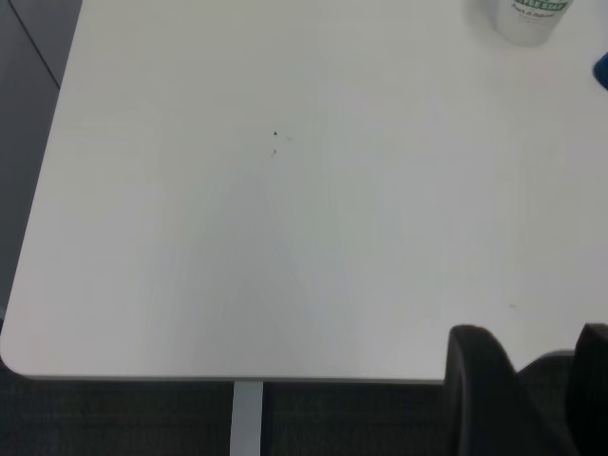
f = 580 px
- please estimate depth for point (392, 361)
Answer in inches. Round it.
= 19
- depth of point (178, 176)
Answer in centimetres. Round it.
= 56
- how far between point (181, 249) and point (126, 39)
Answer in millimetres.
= 264
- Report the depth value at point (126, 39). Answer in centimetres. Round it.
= 64
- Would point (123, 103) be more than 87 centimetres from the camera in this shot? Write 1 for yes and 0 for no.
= 0
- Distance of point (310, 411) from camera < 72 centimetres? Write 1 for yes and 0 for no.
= 0
